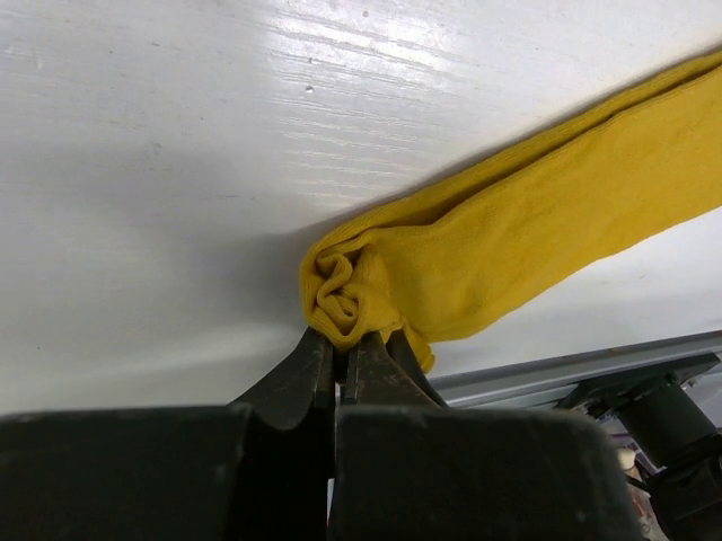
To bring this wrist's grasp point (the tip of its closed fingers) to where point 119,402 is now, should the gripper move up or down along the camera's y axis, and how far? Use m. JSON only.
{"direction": "down", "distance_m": 0.032}

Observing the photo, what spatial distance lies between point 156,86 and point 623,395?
0.440 m

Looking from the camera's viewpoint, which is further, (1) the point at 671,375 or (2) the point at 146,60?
(1) the point at 671,375

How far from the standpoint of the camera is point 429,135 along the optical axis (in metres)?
0.124

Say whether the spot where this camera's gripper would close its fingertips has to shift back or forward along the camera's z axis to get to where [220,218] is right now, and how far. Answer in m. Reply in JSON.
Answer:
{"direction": "back", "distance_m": 0.029}

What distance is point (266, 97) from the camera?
10.0cm

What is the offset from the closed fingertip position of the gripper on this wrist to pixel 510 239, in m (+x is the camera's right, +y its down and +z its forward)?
(0.059, -0.030, 0.011)

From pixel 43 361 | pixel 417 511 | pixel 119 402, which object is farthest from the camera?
pixel 119 402

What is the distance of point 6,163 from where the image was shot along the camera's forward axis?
0.301 feet

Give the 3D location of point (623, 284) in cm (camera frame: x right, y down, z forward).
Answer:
(14.5, 0.4, 24.4)

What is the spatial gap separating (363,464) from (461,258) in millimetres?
131

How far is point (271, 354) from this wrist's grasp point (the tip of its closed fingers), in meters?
0.045

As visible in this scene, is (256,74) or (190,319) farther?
(190,319)

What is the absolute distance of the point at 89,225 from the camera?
0.357ft

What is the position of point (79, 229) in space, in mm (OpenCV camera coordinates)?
(-71, -12, 109)

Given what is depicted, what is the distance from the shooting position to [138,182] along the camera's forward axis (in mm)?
105

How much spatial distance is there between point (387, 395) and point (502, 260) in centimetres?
10.3

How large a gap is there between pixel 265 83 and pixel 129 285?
71 mm

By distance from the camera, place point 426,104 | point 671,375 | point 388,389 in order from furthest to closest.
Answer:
point 671,375, point 426,104, point 388,389

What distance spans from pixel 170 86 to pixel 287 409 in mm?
70

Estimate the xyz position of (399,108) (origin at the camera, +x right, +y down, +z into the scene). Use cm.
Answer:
(0.9, -4.4, 11.4)

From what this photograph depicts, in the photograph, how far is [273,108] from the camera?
0.103m

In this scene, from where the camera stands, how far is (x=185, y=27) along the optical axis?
0.277ft

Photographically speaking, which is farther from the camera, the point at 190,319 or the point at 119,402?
the point at 119,402

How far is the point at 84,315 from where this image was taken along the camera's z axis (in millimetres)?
129

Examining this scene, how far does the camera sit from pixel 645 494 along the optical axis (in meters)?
0.379

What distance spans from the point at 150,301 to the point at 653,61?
0.168 m
